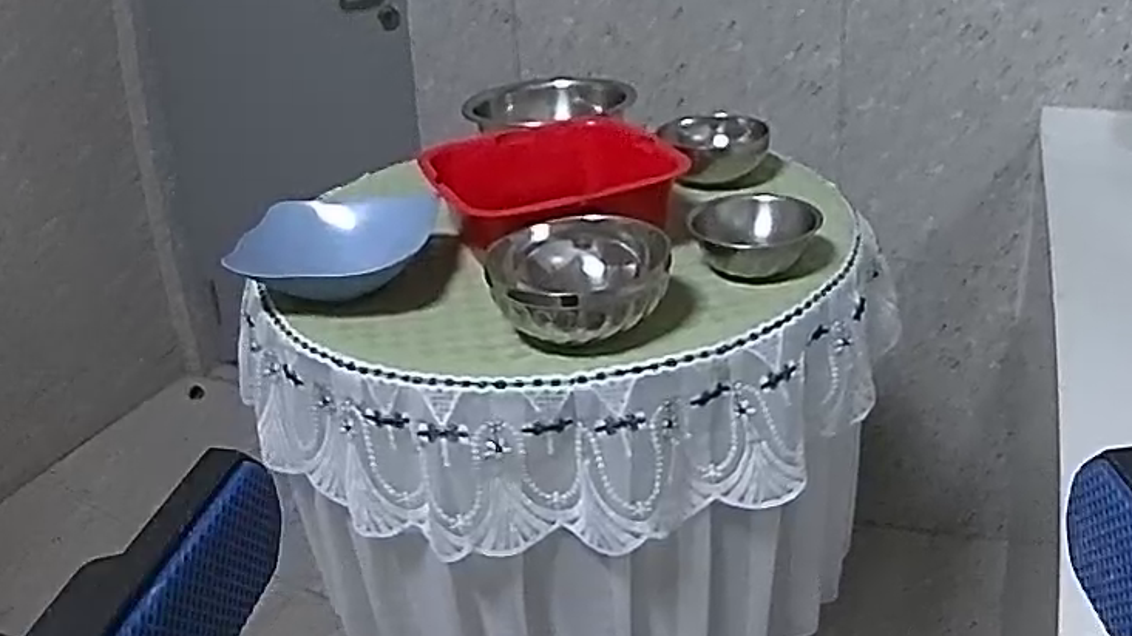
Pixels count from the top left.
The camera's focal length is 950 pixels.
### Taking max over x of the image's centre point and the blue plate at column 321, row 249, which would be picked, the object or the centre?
the centre

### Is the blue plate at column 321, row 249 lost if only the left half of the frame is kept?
no

